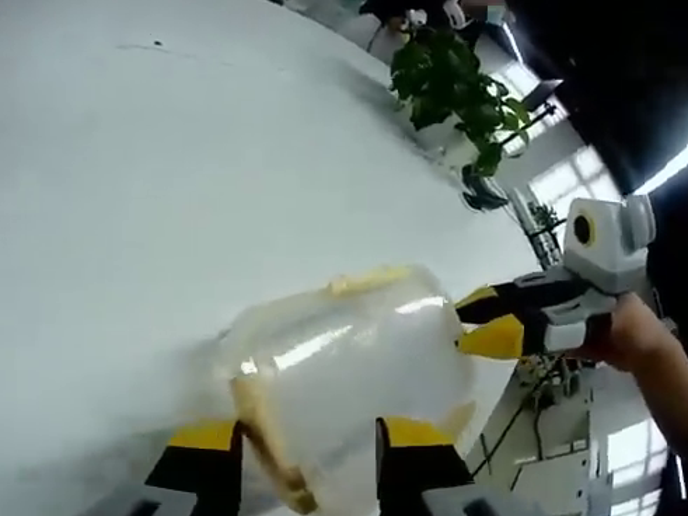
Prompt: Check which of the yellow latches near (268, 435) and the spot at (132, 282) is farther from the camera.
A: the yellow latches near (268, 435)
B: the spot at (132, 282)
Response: B

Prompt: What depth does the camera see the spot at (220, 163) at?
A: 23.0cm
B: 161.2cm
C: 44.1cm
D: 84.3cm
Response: A

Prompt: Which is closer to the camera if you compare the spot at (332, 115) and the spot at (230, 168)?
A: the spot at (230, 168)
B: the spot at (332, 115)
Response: A

